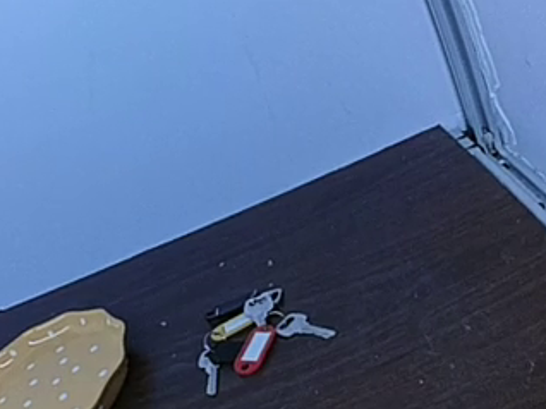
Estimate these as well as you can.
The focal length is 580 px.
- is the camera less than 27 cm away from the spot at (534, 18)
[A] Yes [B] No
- [B]
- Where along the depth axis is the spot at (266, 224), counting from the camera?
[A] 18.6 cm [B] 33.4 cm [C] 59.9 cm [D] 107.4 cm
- [C]
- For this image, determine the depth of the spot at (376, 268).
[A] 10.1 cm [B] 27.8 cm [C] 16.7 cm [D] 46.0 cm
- [D]
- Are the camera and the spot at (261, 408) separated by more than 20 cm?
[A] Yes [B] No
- [A]
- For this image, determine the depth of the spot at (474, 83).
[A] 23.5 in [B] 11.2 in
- [A]
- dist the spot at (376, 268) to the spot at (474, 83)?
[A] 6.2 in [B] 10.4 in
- [B]
